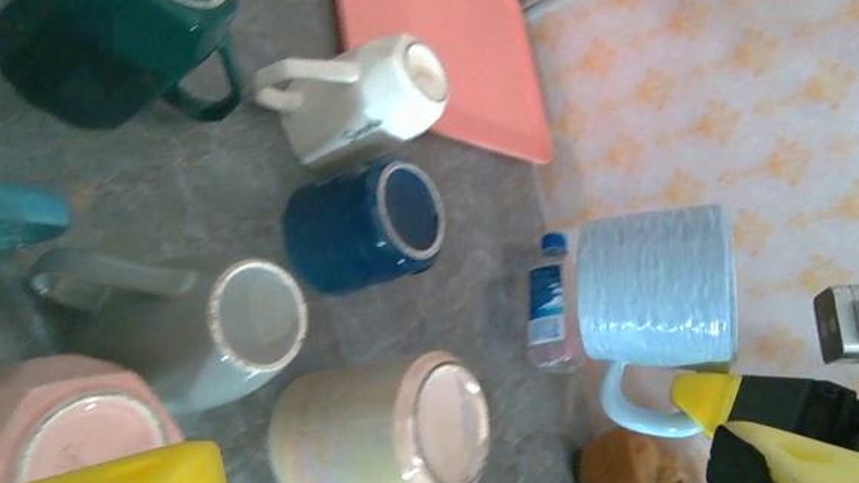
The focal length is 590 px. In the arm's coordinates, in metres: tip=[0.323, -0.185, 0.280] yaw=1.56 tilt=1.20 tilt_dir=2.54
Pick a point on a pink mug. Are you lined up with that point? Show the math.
Pink mug: at (63, 413)
Spot straight below the gripper: left of the image
Gap right in the image ≈ 0.000 m
Gap up in the image ≈ 0.021 m
Image right, in the arm's axes = (cos(yaw), sin(yaw)) = (cos(1.56), sin(1.56)) = (0.011, 1.000)
Image up, in the arm's axes = (-sin(yaw), cos(yaw)) = (-1.000, 0.011)
Move = gap right × image right + gap up × image up = 0.000 × (0.011, 1.000) + 0.021 × (-1.000, 0.011) = (-0.021, 0.000) m
New position = tip + move = (0.323, -0.185) + (-0.021, 0.000) = (0.302, -0.185) m
Length of the move = √((-0.021)² + 0.000²) = 0.021 m
Lined up (within 0.02 m)? 0.021 ≥ 0.02, so no
